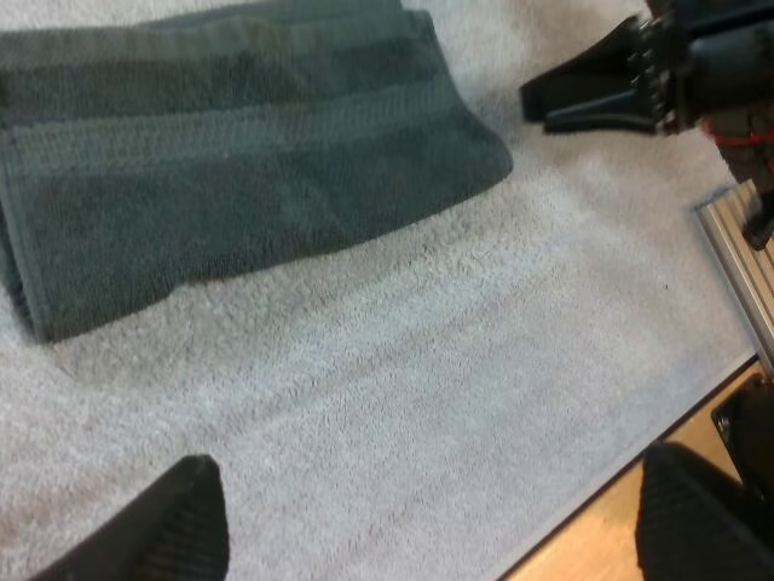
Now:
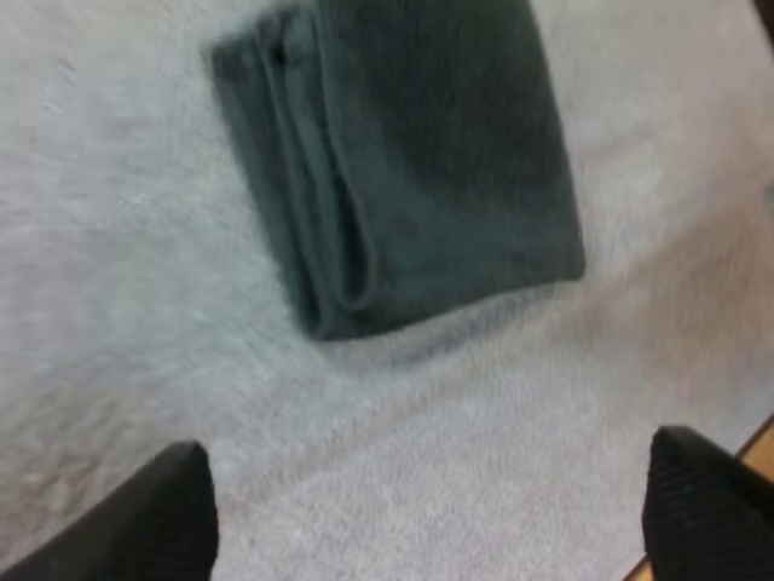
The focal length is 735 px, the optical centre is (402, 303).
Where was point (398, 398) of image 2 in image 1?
[345, 356]
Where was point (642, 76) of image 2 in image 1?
hidden
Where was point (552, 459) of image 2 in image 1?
[480, 412]
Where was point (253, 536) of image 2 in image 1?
[224, 452]
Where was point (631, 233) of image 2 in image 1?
[552, 235]
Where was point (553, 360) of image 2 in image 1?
[481, 333]
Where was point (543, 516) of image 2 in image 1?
[472, 457]
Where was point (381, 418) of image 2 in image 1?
[330, 370]
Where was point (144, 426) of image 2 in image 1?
[140, 364]
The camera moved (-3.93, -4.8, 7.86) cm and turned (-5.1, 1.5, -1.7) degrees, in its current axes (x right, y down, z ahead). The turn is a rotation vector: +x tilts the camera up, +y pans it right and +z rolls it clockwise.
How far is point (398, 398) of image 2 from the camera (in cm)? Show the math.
Same point in image 1: (345, 356)
Lens distortion: small
Corrected for the turn = (345, 356) rotated by (5.1, -1.5, 1.7) degrees = (325, 289)
Shift in y = 289 − 398 = -109 px
Pixels from centre = 289 − 303 = -14 px
Depth = (focal length × move down − pixels from centre × move ahead) / shift = (735 × (-4.8) − (-14) × 7.86) / (-109) = (-3528 − (-110.04)) / (-109) = -3417.96 / (-109) = 31.4 cm
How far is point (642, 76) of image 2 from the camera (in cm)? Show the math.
Same point in image 1: hidden, so can't triangulate
Estimated depth ≈ 45.6 cm
